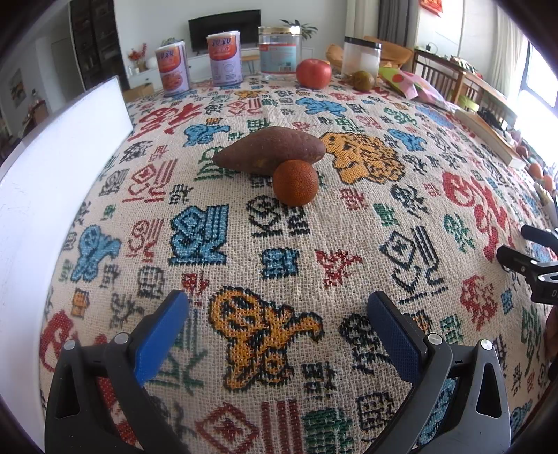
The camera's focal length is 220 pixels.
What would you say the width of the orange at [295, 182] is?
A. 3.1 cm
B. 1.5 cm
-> A. 3.1 cm
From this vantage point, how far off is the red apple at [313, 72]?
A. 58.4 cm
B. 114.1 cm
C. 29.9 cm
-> C. 29.9 cm
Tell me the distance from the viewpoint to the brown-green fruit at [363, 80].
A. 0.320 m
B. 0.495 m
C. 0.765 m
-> A. 0.320 m
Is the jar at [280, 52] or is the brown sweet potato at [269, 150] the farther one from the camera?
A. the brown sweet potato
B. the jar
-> B. the jar
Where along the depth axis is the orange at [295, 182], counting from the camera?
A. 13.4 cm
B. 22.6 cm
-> A. 13.4 cm
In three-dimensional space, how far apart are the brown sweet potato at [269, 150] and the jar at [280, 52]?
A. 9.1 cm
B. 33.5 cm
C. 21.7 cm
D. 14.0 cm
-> B. 33.5 cm
